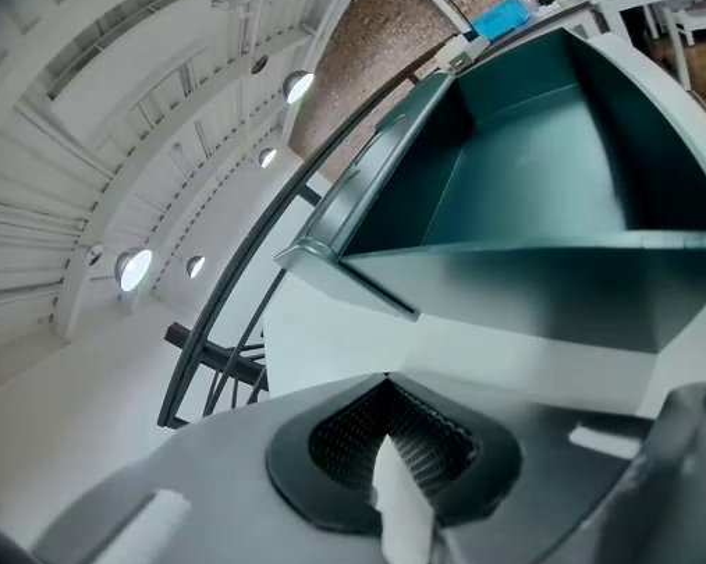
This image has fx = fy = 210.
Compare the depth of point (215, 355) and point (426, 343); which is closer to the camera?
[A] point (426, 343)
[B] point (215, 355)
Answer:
A
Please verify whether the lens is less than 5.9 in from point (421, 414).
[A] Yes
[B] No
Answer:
A
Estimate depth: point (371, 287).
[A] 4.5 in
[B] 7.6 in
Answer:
A
